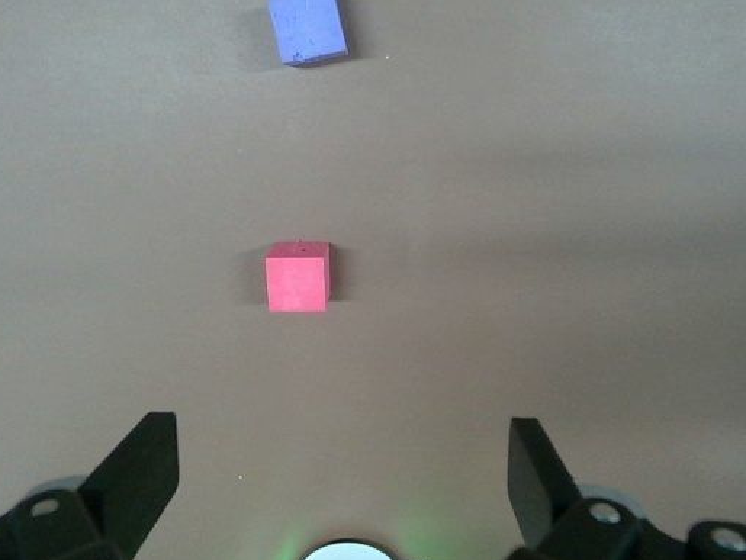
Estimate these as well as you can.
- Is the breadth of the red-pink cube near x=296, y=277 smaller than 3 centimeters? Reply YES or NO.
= NO
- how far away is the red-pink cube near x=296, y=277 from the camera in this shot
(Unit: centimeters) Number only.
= 57.6
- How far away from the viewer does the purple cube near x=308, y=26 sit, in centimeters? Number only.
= 51.7
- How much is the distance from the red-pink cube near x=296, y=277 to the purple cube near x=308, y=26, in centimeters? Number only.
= 24.3
